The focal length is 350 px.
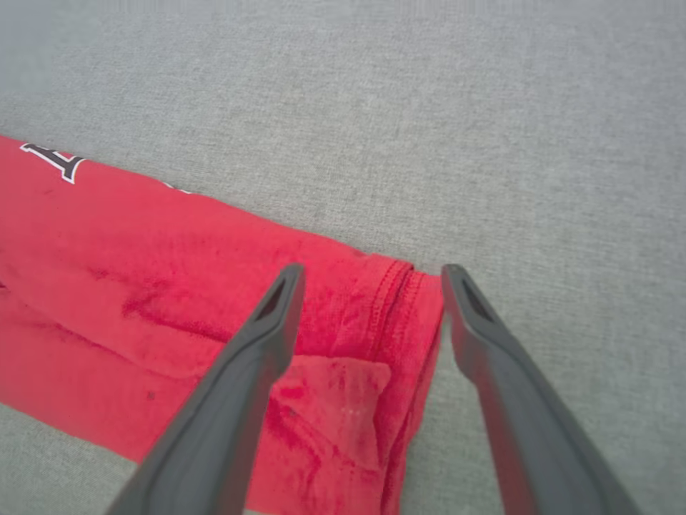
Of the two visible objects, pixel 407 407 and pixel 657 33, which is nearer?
pixel 407 407

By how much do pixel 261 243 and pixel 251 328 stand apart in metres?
0.106

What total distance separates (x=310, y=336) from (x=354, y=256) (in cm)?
4.3

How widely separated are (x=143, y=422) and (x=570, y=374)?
19.5 cm

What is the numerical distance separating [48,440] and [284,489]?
14.0 cm

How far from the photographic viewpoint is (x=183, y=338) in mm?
177

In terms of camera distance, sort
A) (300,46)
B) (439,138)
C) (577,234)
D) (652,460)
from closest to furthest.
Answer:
(652,460) < (577,234) < (439,138) < (300,46)

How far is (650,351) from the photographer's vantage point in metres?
0.135

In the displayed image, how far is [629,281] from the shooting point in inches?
5.72

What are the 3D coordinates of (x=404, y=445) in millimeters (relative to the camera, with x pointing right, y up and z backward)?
(26, -79, -144)

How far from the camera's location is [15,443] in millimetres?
199

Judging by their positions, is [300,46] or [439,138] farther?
[300,46]

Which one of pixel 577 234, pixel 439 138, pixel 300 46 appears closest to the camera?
pixel 577 234

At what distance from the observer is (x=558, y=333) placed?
14.5 cm

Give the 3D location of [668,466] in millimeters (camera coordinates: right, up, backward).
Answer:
(127, -82, -123)

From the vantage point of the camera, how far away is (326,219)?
0.186m

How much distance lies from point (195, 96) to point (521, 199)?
0.716ft

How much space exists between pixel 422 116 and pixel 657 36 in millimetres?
155

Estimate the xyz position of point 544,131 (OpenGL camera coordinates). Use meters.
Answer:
(0.108, 0.068, -0.178)

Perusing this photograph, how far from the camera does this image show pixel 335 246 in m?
0.175

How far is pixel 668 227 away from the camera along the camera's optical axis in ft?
0.489

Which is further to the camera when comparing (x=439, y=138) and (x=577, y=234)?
(x=439, y=138)

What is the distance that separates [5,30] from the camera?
37.2 cm
